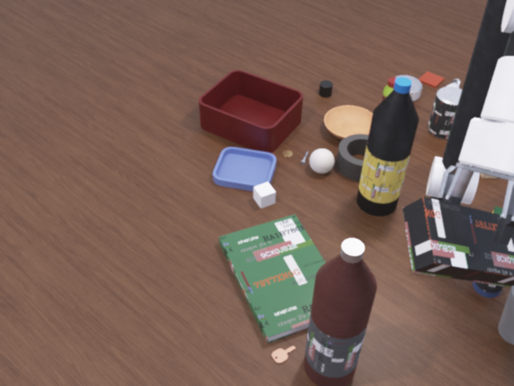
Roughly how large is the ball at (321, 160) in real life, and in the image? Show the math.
Real span ≈ 5.4 cm
Endpoints: (321, 149), (321, 173)
Apparent span = 173 − 149 = 24 px
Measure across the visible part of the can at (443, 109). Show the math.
Real span ≈ 12.5 cm
Endpoints: (436, 137), (450, 87)
Apparent span = √((450 − 436)² + (137 − 87)²) = 52 px
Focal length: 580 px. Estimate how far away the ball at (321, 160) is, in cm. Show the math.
Depth = focal length × real span / apparent span = 580 × 5.4 / 24 = 130.5 cm
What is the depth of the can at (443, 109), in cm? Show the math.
Depth = focal length × real span / apparent span = 580 × 12.5 / 52 = 139.4 cm
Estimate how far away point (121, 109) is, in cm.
150.4
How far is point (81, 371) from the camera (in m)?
0.978
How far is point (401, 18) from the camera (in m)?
1.874
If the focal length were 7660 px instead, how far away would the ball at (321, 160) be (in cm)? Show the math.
Depth = focal length × real span / apparent span = 7660 × 5.4 / 24 = 1723.5 cm
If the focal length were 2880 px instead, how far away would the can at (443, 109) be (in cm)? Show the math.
Depth = focal length × real span / apparent span = 2880 × 12.5 / 52 = 692.3 cm
